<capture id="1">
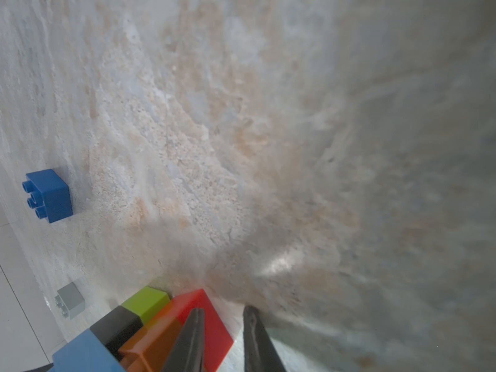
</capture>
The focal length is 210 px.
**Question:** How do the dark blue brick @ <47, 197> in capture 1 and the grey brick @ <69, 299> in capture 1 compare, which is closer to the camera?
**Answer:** the dark blue brick

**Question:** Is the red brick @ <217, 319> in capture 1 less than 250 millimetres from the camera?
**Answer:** yes

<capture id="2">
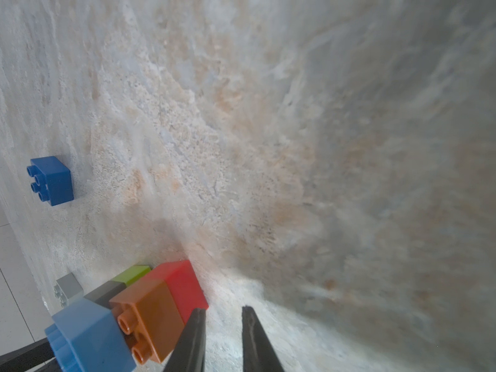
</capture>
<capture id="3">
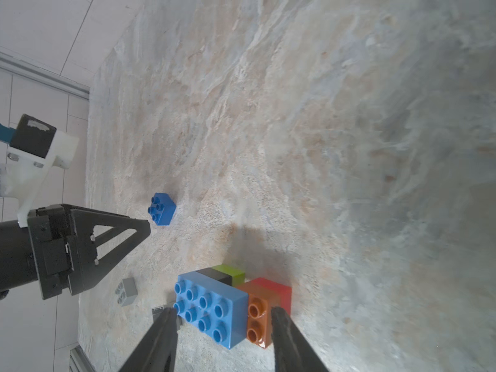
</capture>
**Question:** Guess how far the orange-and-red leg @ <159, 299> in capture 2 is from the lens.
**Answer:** 101 millimetres

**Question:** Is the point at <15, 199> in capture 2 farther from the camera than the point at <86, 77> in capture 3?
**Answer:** no

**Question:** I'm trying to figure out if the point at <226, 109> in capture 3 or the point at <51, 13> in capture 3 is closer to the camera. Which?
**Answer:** the point at <226, 109> in capture 3

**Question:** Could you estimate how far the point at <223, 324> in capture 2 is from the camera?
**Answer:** 124 millimetres

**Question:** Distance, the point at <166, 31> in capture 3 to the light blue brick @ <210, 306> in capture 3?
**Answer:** 400 millimetres

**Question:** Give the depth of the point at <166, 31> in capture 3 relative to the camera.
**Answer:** 349 millimetres

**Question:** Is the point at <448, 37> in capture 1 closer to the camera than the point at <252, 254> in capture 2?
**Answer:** yes

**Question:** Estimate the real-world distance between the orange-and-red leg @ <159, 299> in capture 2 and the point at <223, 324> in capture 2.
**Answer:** 45 millimetres

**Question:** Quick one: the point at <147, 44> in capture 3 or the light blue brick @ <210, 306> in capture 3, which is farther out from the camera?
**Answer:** the point at <147, 44> in capture 3

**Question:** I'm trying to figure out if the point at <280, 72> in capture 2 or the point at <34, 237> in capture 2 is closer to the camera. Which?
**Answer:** the point at <280, 72> in capture 2

